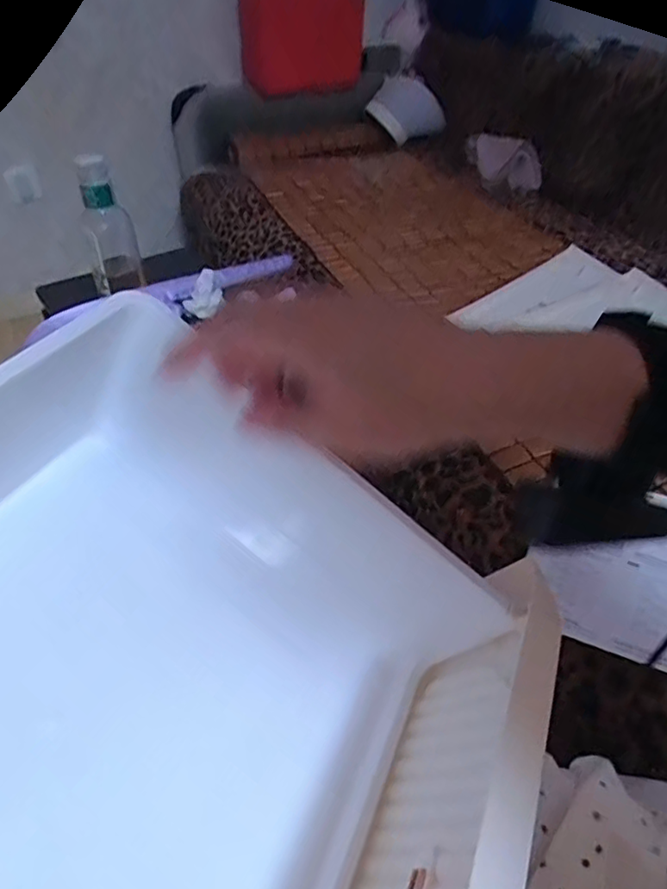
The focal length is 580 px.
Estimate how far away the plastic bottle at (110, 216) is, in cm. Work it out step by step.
Endpoints: (90, 153), (122, 290)
Physical size ≈ 19.3 cm
Apparent size = √((122 - 90)² + (290 - 153)²) = 141 px
Depth = focal length × physical size / apparent size = 580 × 19.3 / 141 = 79.4 cm
